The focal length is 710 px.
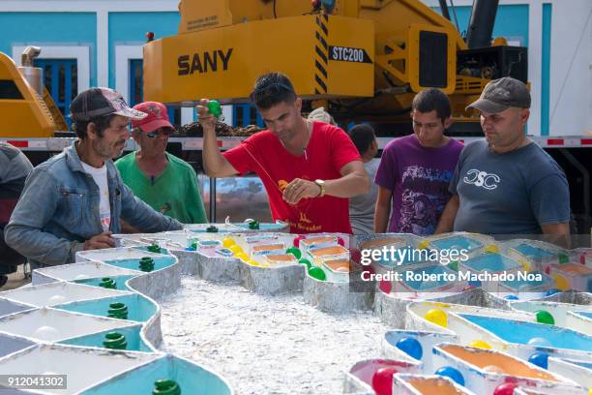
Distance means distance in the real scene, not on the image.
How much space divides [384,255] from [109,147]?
48.4 inches

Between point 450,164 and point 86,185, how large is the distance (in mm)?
1757

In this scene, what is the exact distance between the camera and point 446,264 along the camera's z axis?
93.6 inches

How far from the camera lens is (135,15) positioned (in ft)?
45.1

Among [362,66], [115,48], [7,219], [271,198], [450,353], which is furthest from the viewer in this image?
[115,48]

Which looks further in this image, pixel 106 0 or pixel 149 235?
pixel 106 0

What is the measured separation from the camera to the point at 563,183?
284cm

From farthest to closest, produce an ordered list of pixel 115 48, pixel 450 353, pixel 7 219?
1. pixel 115 48
2. pixel 7 219
3. pixel 450 353

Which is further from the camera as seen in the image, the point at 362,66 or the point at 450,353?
the point at 362,66

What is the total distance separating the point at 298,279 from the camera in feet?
7.95

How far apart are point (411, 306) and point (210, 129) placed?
1.64m

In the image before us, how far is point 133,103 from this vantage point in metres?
13.7

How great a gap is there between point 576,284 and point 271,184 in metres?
1.54

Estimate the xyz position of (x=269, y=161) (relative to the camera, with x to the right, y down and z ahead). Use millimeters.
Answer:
(-125, -171, 3334)

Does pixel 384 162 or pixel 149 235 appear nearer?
pixel 149 235

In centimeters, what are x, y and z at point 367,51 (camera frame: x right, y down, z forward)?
(65, -132, 644)

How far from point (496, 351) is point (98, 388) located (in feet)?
2.78

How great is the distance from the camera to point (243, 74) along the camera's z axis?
258 inches

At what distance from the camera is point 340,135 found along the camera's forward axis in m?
3.25

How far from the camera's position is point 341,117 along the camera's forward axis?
7344 mm

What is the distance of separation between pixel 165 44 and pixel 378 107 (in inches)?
89.6

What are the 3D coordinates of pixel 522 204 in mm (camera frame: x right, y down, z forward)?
(933, 30, 2914)

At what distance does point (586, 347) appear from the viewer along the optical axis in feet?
5.65
